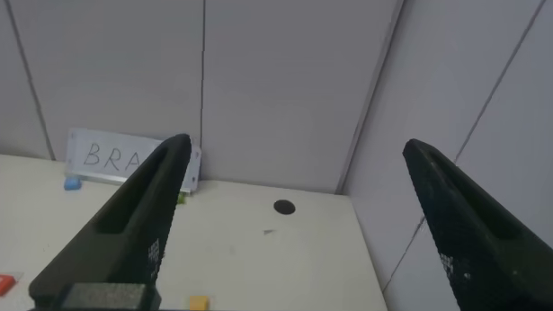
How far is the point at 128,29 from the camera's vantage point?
24.93 inches

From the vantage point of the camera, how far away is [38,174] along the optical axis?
741mm

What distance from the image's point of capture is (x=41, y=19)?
2.033 ft

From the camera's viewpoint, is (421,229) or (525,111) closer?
(525,111)

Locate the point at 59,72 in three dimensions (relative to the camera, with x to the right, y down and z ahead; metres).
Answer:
(-0.510, -0.196, 0.678)

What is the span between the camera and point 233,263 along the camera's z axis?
61.1 centimetres

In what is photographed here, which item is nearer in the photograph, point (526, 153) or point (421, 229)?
point (526, 153)

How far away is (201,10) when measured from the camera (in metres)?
0.618

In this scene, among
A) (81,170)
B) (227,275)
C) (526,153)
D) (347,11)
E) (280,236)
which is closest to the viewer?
(526,153)

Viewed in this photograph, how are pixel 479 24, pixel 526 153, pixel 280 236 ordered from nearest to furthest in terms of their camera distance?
pixel 526 153, pixel 479 24, pixel 280 236

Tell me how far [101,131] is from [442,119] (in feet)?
2.576

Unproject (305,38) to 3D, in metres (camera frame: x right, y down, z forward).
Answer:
(0.065, -0.263, 0.657)

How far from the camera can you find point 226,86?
70.6cm

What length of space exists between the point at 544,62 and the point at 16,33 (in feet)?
3.105

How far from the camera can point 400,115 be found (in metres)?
0.632

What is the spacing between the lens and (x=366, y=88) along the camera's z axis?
0.727 metres

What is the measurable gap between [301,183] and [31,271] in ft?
2.087

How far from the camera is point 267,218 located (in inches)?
29.12

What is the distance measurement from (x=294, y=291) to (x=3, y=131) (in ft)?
2.778

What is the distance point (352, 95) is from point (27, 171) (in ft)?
2.822

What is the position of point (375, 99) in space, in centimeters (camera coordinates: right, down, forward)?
(25.2, -14.3, 74.8)

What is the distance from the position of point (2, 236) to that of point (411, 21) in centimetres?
95.3

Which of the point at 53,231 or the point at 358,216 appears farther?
the point at 358,216
